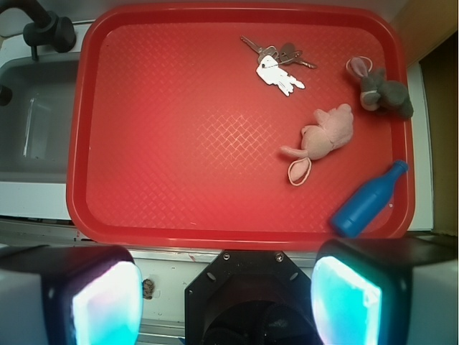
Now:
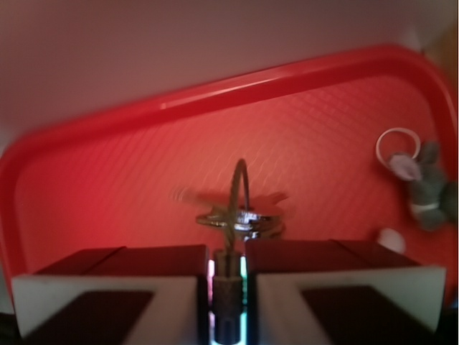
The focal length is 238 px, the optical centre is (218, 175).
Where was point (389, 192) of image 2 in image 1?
[350, 93]
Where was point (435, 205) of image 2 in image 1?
[374, 91]
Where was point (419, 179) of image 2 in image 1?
[367, 76]
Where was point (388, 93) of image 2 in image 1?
[359, 37]
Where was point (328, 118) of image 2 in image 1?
[320, 42]
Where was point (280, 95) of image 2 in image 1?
[293, 23]
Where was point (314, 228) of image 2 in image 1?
[298, 103]
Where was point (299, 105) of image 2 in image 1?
[303, 30]
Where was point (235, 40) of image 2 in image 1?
out of view
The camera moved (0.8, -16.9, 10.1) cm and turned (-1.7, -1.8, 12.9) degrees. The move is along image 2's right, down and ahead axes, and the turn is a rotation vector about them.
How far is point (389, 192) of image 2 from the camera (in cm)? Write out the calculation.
Same point in image 1: (350, 93)
Lens distortion: too large to triangulate
Estimated depth ≈ 19.2 cm
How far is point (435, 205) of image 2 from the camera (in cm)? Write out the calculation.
Same point in image 1: (374, 91)
Lens distortion: too large to triangulate
Estimated depth ≈ 15.9 cm
